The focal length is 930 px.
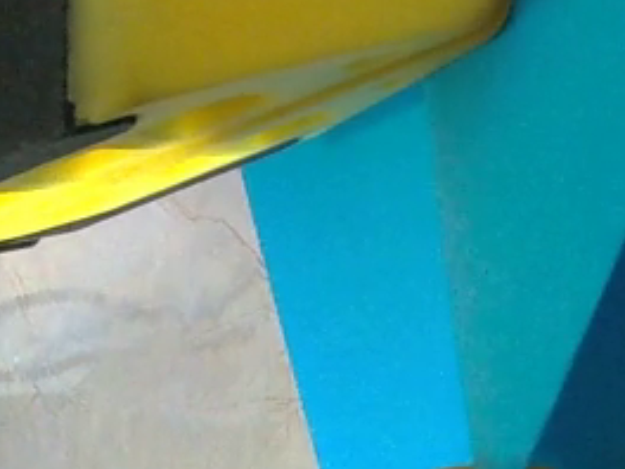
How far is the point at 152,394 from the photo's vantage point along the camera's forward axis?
19.0 cm

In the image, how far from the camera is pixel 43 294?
249 millimetres

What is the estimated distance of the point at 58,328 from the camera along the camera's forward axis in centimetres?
23.9

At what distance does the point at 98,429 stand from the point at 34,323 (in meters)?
0.052

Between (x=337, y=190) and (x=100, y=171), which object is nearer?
(x=100, y=171)

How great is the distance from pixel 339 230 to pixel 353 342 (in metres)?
0.015

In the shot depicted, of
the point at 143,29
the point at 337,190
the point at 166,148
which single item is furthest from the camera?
the point at 337,190

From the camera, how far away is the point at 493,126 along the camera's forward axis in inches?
3.32

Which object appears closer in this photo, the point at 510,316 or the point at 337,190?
the point at 510,316

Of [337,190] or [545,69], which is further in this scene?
[337,190]

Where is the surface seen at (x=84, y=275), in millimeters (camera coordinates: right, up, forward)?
(-51, -9, 226)

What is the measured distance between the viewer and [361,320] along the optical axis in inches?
4.79

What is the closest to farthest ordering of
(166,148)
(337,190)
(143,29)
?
(143,29), (166,148), (337,190)

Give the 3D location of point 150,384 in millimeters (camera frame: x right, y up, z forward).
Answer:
(-30, -29, 191)

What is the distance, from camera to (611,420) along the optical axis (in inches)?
3.52

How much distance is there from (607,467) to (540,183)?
0.030 metres

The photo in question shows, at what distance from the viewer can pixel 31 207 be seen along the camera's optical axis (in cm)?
9.5

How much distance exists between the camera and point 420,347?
0.375 feet

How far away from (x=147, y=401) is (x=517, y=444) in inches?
4.85

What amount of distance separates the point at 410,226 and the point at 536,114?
36mm

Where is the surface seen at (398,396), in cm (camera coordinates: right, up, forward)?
(1.1, -2.0, 11.7)

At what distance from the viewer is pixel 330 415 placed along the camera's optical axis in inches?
4.95

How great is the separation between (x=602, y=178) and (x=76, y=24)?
0.044m
